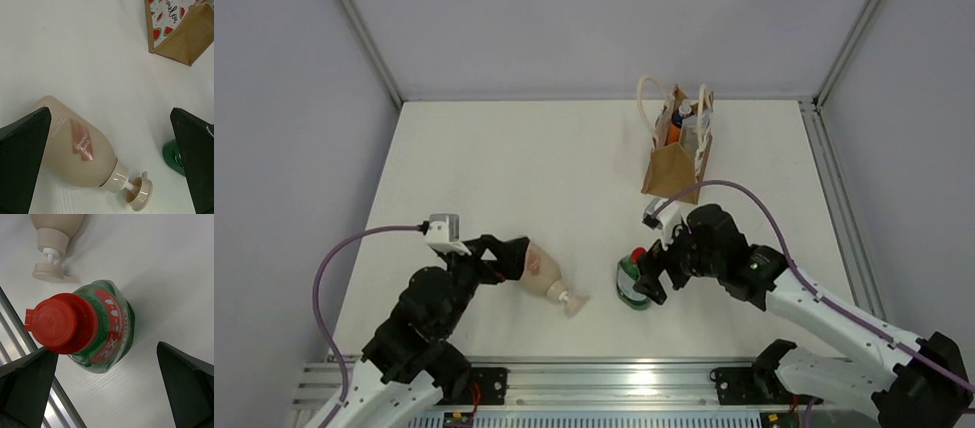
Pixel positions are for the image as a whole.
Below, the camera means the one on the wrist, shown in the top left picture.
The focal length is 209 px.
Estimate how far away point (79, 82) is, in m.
0.397
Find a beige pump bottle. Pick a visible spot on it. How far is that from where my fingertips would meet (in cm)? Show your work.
Where the fingertips would meet: pixel (112, 114), depth ≈ 14.9 cm
Beige pump bottle: pixel (76, 149), depth ≈ 27.2 cm
Forward = object depth − fingertip depth = 27.2 − 14.9 = 12.3 cm
Right of the fingertips ≈ -4.8 cm
Down from the fingertips ≈ 6.2 cm
Straight-line distance = √(forward² + right² + down²) = √(12.3² + (-4.8)² + 6.2²) = 14.6 cm
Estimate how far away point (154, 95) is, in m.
0.470
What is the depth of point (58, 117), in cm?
28.2
